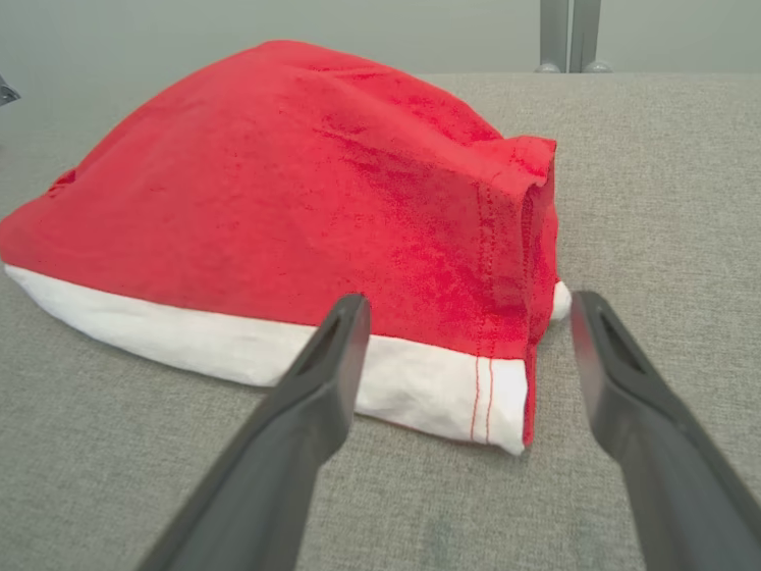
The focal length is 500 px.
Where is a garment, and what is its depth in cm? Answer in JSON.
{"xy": [304, 184], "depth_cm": 21.2}
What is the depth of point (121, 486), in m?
0.20
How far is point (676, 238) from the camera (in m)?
0.25
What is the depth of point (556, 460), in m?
0.18
